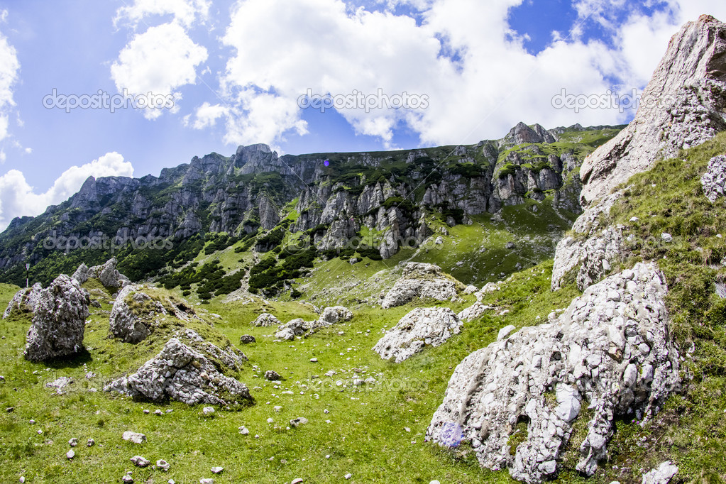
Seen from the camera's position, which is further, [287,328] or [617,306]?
[287,328]

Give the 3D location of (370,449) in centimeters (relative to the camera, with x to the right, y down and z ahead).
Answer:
(28, 833, 1237)

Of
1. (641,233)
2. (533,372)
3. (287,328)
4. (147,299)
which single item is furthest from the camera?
(287,328)

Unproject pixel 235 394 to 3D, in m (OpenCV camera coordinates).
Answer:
(-6.57, 7.83, 15.85)

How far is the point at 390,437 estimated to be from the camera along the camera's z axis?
13195 mm

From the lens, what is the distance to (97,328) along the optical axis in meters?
24.4

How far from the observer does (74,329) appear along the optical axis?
1881 cm

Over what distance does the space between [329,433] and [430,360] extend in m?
8.68

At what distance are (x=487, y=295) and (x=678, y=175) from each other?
13782 mm

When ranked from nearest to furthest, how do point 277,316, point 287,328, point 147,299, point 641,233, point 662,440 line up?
point 662,440
point 641,233
point 147,299
point 287,328
point 277,316

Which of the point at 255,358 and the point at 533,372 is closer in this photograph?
the point at 533,372

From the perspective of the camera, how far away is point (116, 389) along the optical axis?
48.7 feet

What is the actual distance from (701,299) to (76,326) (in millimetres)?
30942

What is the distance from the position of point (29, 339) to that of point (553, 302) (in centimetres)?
3040

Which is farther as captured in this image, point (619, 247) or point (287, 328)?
point (287, 328)

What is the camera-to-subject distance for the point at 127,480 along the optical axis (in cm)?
961

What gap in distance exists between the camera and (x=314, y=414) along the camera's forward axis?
1494 centimetres

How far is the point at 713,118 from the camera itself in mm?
22109

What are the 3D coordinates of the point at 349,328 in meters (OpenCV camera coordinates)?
(-1.29, 8.22, 29.38)

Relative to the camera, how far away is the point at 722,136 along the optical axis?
19.1 metres

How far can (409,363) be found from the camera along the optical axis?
66.4 ft

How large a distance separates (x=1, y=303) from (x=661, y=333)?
51441 mm

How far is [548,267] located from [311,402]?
67.7 feet
